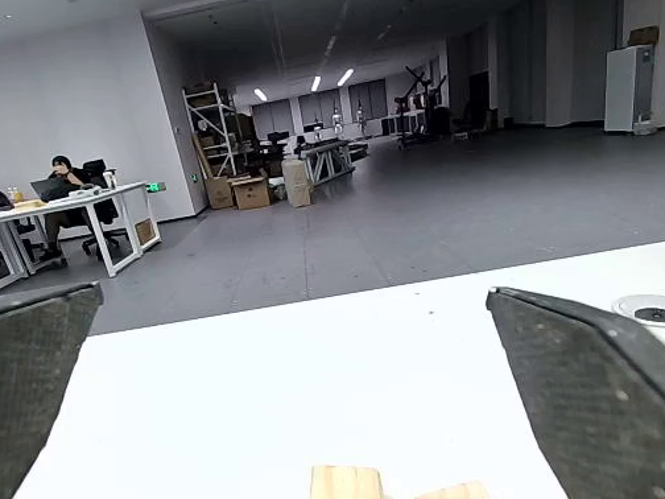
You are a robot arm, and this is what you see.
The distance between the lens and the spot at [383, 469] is 229 mm.
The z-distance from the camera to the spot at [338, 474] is 202 mm.
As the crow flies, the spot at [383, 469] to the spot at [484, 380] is 108 mm.
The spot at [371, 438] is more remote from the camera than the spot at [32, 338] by 187 mm.
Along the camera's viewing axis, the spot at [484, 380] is 293 mm out.
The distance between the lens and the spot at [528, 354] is 80 mm.
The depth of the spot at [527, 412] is 82 mm.
